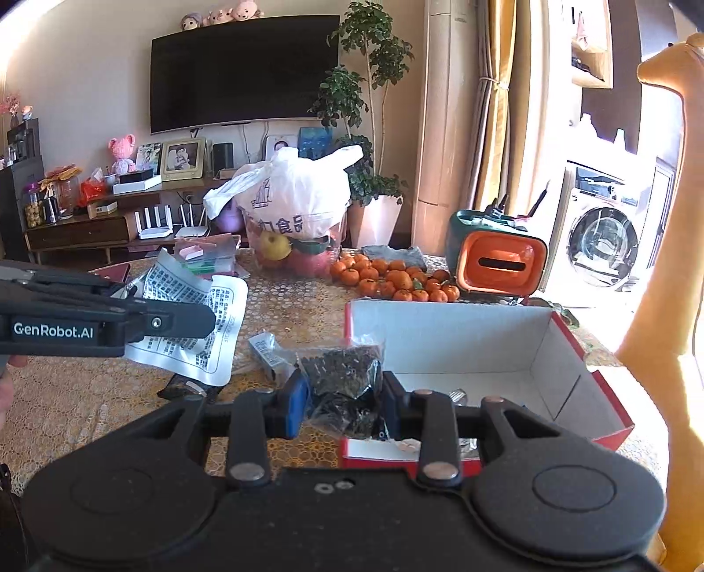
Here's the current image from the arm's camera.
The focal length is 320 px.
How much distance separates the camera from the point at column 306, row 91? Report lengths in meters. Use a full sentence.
From the lens, the point at column 306, row 91 is about 1.61 m away.
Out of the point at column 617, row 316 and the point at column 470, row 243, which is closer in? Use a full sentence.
Out of the point at column 617, row 316 and the point at column 470, row 243, closest to the camera is the point at column 470, row 243.
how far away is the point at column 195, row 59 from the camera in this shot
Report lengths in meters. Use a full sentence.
The point at column 195, row 59 lies at roughly 1.43 m from the camera.
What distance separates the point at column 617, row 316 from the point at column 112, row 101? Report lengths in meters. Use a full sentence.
The straight-line distance between the point at column 617, row 316 and the point at column 112, row 101 is 3.76 m.
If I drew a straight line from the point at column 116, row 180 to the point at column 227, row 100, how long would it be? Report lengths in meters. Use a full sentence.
The 3D distance between the point at column 116, row 180 and the point at column 227, row 100 comes to 0.91 m.
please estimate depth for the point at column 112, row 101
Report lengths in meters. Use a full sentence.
The distance from the camera to the point at column 112, row 101 is 1.52 m.
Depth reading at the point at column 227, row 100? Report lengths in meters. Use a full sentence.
From the look of it, the point at column 227, row 100 is 1.61 m from the camera.
